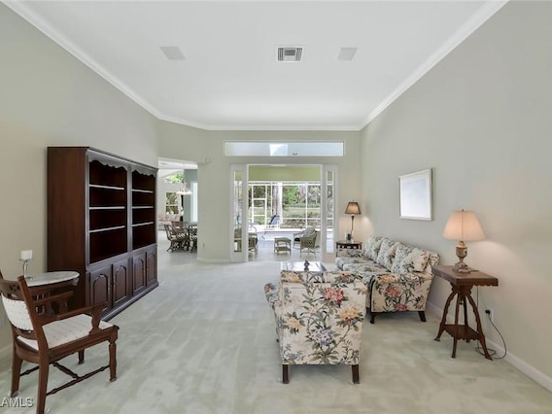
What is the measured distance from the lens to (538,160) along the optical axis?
2.40 meters

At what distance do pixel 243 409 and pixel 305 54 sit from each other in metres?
3.85

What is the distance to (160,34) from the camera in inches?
131

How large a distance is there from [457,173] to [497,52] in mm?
1272

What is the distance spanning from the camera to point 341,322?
2.35 metres

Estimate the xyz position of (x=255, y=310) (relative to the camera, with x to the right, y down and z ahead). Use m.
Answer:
(-0.29, 1.44, 4.07)

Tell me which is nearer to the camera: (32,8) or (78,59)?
(32,8)

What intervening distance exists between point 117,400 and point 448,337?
3.26 meters

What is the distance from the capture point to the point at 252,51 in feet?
12.1

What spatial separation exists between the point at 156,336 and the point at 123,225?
5.98 ft

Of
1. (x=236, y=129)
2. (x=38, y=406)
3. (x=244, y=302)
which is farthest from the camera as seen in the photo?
(x=236, y=129)

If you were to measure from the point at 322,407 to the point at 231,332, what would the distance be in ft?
4.95

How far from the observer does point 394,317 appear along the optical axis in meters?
3.82

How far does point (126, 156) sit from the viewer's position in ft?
16.7

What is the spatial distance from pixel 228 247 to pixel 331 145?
12.1 feet

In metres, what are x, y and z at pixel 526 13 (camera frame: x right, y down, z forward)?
(2.14, -1.66, 2.49)

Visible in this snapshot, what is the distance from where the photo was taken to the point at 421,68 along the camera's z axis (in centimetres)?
412

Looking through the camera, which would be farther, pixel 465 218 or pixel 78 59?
pixel 78 59

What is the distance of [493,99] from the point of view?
9.45 feet

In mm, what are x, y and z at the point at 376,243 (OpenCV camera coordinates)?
(1789, 648, 5178)

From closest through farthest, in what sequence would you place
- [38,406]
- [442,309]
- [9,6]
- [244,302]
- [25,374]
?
1. [38,406]
2. [25,374]
3. [9,6]
4. [442,309]
5. [244,302]

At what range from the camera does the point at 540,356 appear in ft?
7.81

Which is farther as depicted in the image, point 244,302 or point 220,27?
point 244,302
